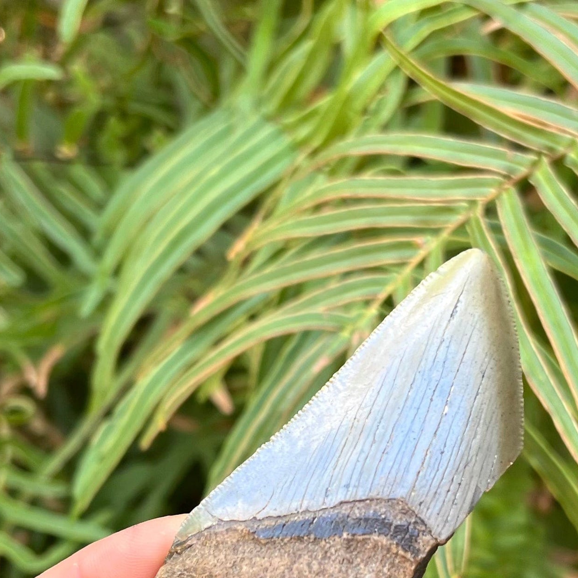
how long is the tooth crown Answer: About 64 mm.
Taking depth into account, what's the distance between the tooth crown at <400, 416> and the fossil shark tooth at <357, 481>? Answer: About 13 mm.
